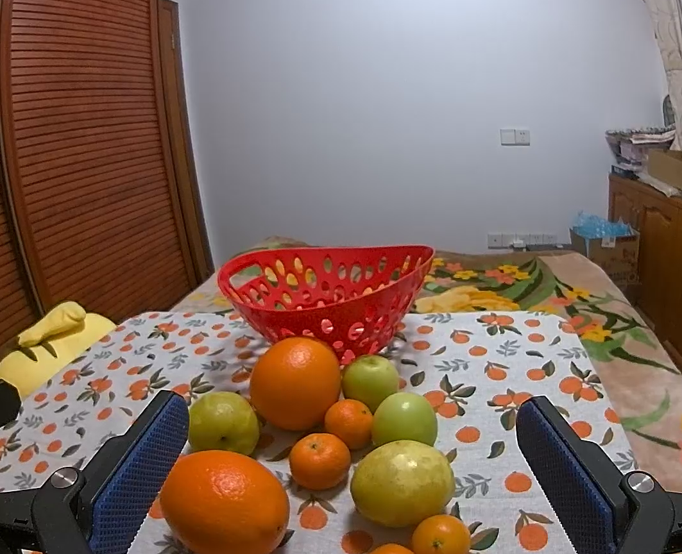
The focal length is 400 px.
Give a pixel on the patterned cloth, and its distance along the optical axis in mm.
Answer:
(524,370), 371 mm

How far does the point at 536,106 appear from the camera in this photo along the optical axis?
1865 mm

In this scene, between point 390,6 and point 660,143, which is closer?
point 660,143

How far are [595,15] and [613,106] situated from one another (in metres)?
0.57

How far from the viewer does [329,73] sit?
2.06 metres

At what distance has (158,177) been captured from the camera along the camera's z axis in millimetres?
1328

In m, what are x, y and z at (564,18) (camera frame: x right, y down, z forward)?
(1.246, -1.471, 1.611)

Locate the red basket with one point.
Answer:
(328, 295)

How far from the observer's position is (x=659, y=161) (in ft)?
4.29

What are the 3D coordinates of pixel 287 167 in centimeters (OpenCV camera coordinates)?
(-32.8, -66.9, 234.1)

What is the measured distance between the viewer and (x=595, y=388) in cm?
31.2

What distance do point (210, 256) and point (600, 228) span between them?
2.44m

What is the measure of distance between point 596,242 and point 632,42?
1315 millimetres

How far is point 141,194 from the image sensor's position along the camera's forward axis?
1.24 metres

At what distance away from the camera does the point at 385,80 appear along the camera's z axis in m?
2.02

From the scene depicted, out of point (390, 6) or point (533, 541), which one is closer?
point (533, 541)

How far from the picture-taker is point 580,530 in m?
0.06

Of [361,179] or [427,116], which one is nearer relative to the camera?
[427,116]

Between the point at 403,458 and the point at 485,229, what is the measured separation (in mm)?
2191
